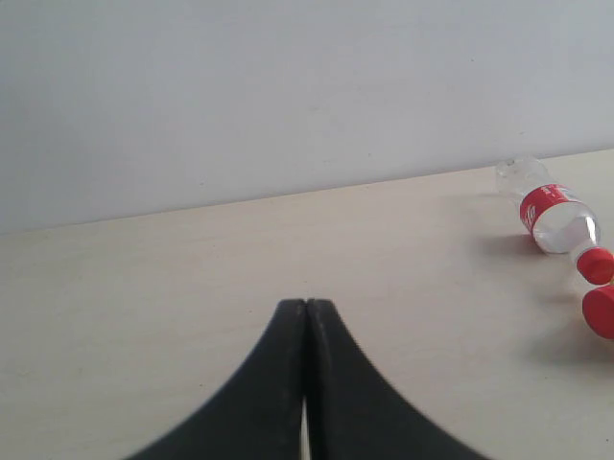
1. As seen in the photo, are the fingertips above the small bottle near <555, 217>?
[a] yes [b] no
[b]
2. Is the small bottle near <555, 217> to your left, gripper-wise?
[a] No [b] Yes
[a]
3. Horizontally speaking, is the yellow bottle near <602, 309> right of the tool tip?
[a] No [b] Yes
[b]
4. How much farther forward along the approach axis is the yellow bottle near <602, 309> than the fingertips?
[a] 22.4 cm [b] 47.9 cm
[a]
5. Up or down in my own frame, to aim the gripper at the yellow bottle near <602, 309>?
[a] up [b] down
[b]
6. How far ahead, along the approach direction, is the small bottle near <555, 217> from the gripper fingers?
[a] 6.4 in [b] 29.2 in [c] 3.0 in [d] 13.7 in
[d]
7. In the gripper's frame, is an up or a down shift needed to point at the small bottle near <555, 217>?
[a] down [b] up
[a]
